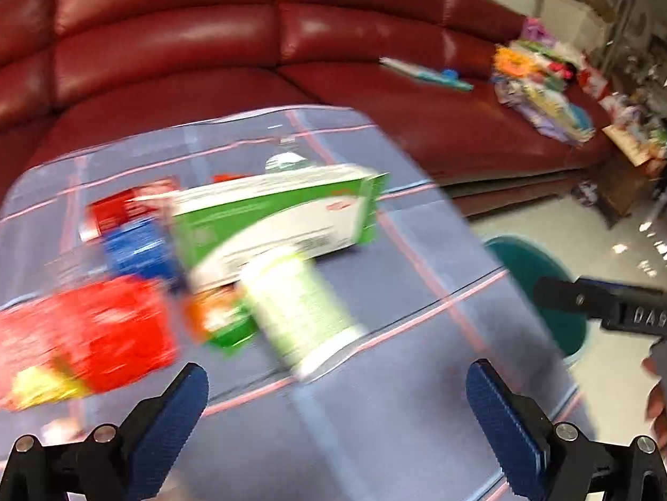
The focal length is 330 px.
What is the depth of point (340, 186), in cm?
23.6
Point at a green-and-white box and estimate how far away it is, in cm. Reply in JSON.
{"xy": [284, 221], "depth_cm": 23.0}
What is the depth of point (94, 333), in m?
0.17
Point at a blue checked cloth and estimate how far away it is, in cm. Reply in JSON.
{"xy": [342, 463], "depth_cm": 19.6}
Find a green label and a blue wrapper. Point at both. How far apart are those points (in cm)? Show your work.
Green label: pixel (297, 312), depth ~ 21.0 cm
Blue wrapper: pixel (137, 250), depth ~ 20.2 cm
Gap across the image ~ 12.4 cm
Depth gap = 21.0 - 20.2 = 0.8 cm
Total distance = sqrt(gap across the image**2 + depth gap**2) = sqrt(12.4**2 + 0.8**2) = 12.4 cm
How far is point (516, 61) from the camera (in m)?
1.10
